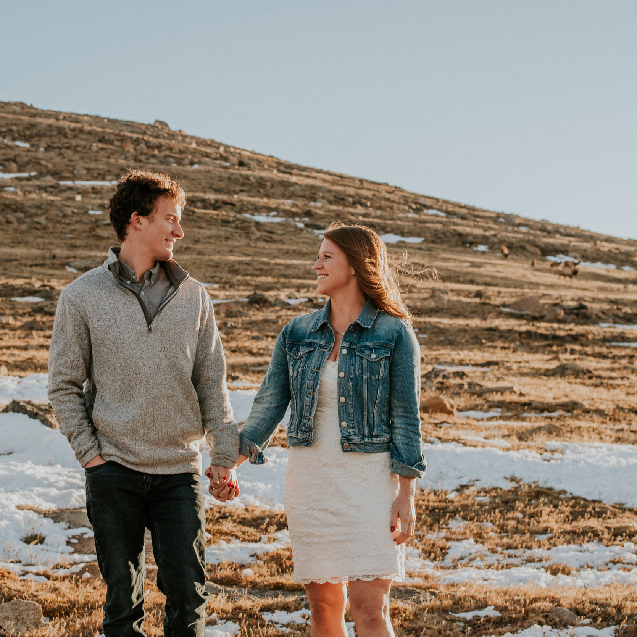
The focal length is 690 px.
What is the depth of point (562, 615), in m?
5.375
